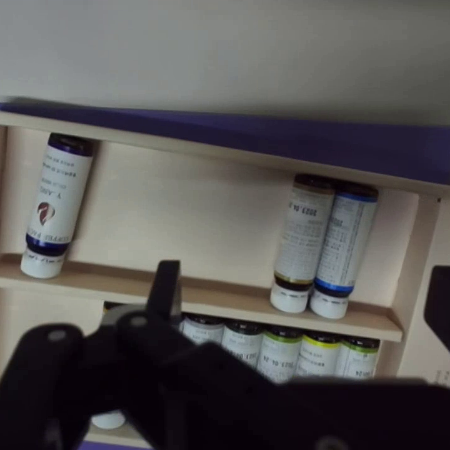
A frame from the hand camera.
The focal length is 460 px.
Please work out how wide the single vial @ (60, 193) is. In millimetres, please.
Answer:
Something like 23 millimetres.
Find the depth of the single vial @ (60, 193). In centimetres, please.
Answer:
Somewhere near 24.2 centimetres.
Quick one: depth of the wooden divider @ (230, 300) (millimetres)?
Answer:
Depth: 269 millimetres.
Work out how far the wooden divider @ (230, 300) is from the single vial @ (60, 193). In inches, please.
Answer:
Around 4.4 inches.
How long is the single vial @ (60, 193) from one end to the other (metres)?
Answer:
It's about 0.080 metres long.
